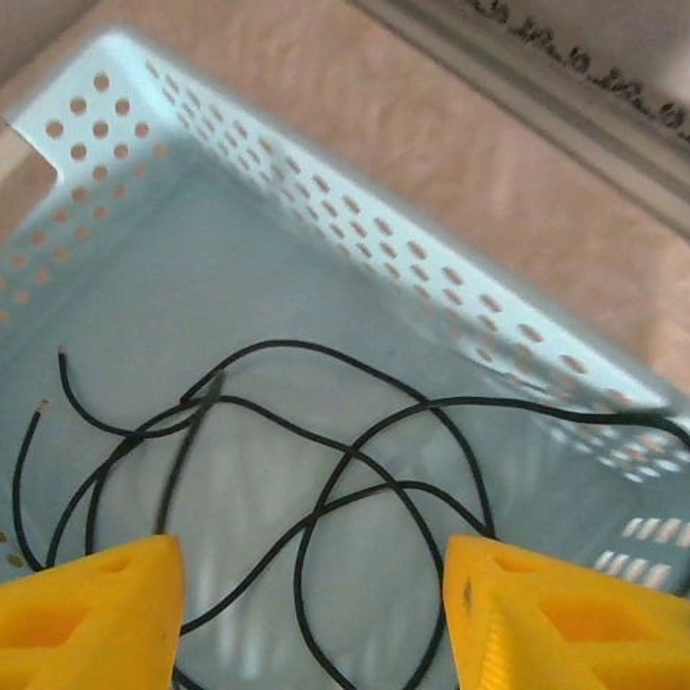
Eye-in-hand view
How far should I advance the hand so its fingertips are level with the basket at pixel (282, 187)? The basket at pixel (282, 187) is 17.7 centimetres ahead.
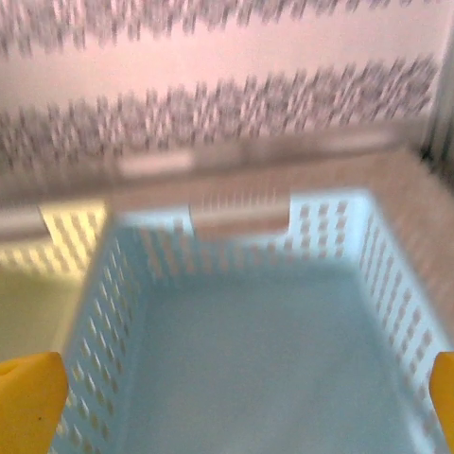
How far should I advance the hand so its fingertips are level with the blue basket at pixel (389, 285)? The blue basket at pixel (389, 285) is 16.6 centimetres ahead.
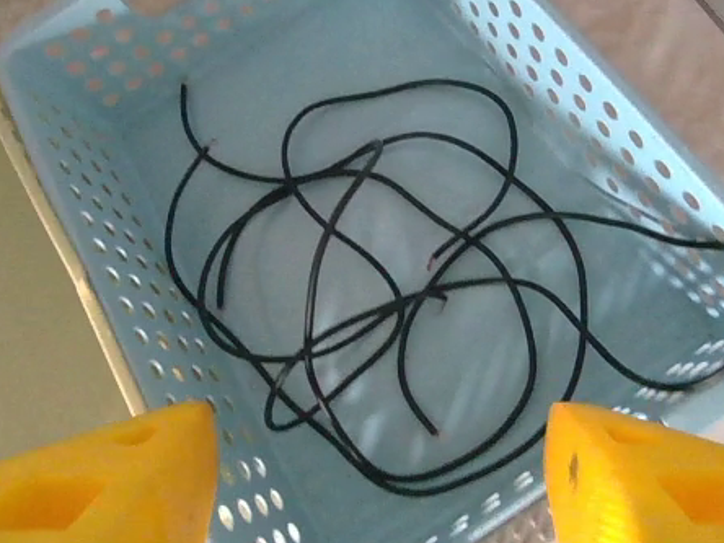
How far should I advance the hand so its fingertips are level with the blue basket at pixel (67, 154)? The blue basket at pixel (67, 154) is 20.2 centimetres ahead.
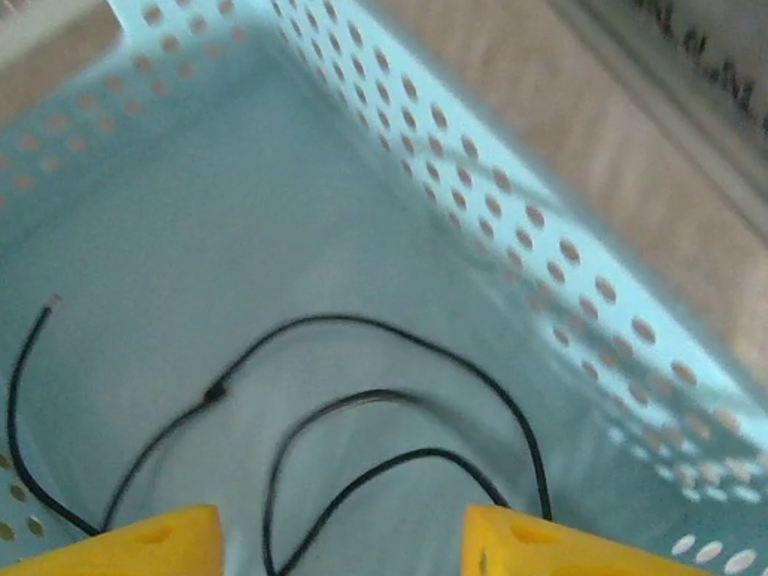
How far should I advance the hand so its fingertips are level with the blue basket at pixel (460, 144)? The blue basket at pixel (460, 144) is 12.2 centimetres ahead.
